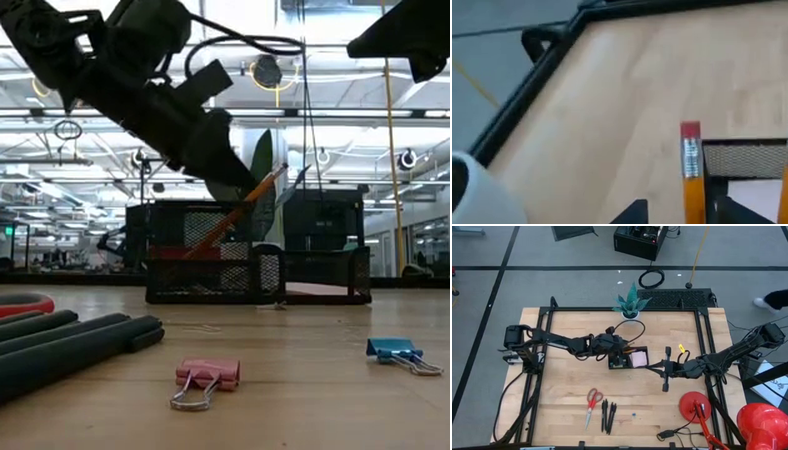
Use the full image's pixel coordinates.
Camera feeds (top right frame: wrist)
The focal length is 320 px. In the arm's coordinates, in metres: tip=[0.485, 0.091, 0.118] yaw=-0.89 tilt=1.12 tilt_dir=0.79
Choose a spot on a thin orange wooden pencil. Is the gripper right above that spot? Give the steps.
Thin orange wooden pencil: pixel (691, 218)
Where the gripper would land: (681, 216)
Gap right in the image ≈ 0.004 m
Gap up in the image ≈ 0.000 m
Image right, in the arm's axes = (cos(yaw), sin(yaw)) = (cos(-0.89), sin(-0.89)) = (0.629, -0.777)
Image up, in the arm's axes = (-sin(yaw), cos(yaw)) = (0.777, 0.629)
Move = gap right · image right + gap up · image up = 0.004 · (0.629, -0.777) + 0.000 · (0.777, 0.629) = (0.003, -0.003) m
Target = tip + move = (0.485, 0.091) + (0.003, -0.003) = (0.488, 0.088) m
Distance to move = √(0.003² + (-0.003)²) = 0.004 m
Lined up (within 0.02 m)? 0.004 < 0.02, so yes
